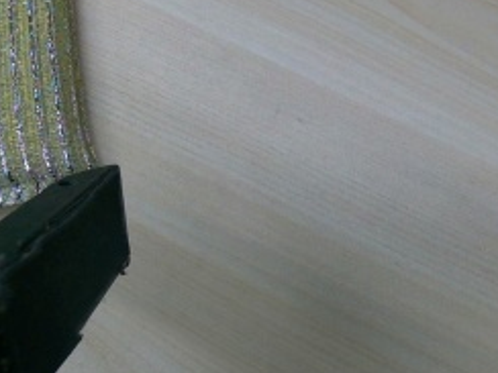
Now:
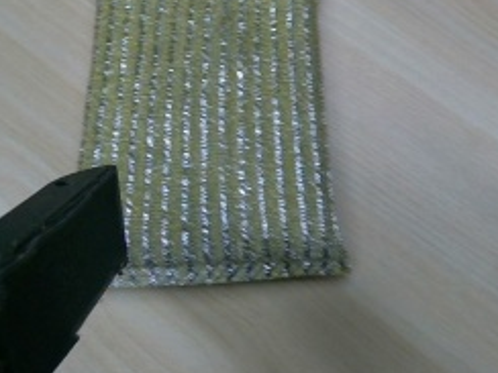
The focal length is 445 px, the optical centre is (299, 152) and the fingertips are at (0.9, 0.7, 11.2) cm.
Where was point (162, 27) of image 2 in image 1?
out of view
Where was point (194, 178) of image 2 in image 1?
out of view
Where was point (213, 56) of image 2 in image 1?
out of view
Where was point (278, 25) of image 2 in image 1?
out of view
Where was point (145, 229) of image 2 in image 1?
out of view
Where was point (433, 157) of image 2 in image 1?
[189, 74]
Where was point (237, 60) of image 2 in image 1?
out of view
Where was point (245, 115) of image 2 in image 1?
out of view
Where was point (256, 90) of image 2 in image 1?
out of view
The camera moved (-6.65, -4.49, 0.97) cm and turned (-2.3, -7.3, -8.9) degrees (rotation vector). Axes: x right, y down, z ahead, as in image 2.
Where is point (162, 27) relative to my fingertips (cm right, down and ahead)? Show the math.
Same point in image 1: out of view, so can't triangulate
Depth by eye: about 17.4 cm
Right of the camera = (x - centre x) * depth / focal length = (162 - 299) * 17.4 / 445 = -5.4 cm
Down from the camera = (y - centre y) * depth / focal length = (27 - 152) * 17.4 / 445 = -4.9 cm
Offset = (right, down, depth) - fingertips = (-5.4, -4.9, 17.4) - (0.9, 0.7, 11.2) = (-6.3, -5.6, 6.2) cm
Between the fingers? no
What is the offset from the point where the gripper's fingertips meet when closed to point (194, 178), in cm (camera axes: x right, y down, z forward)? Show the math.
Same point in image 1: out of view, so can't triangulate
Depth by eye: about 15.6 cm
Right of the camera = (x - centre x) * depth / focal length = (194 - 299) * 15.6 / 445 = -3.7 cm
Down from the camera = (y - centre y) * depth / focal length = (178 - 152) * 15.6 / 445 = 0.9 cm
Offset = (right, down, depth) - fingertips = (-3.7, 0.9, 15.6) - (0.9, 0.7, 11.2) = (-4.6, 0.2, 4.4) cm
Between the fingers? no
